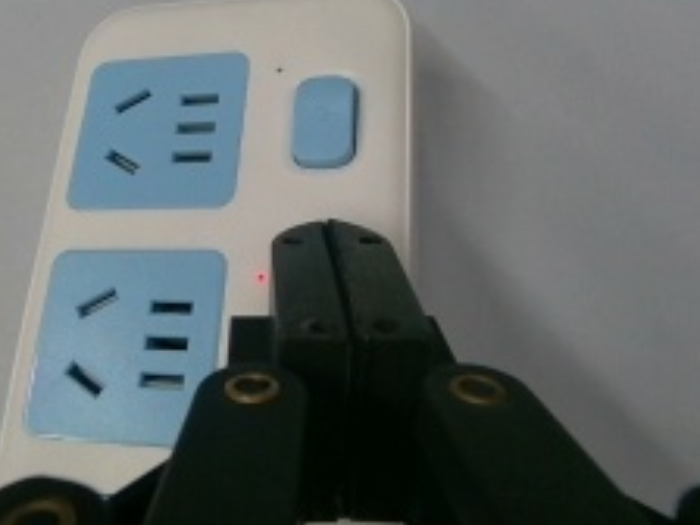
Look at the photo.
**Would you mind estimating how wide the blue switch is (m)? Just the number.**
0.011

**How far into the scene is the blue switch, counting from the camera (m)? Just the number.**
0.123

